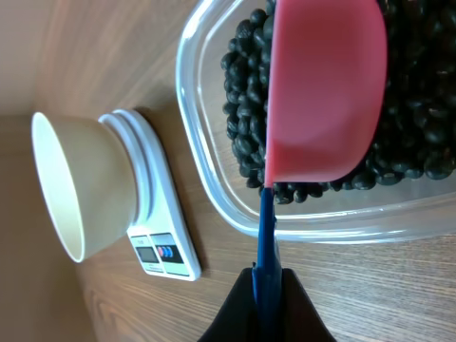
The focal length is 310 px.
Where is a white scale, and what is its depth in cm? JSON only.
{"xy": [157, 233], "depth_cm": 36.8}
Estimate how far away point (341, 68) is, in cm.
9.9
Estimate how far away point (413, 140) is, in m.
0.116
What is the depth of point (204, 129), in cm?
17.3
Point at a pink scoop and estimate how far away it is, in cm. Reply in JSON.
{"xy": [328, 66], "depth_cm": 9.9}
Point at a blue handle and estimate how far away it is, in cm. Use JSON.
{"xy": [267, 267], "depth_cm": 7.8}
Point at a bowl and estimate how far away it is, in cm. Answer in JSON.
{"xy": [421, 208], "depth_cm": 9.6}
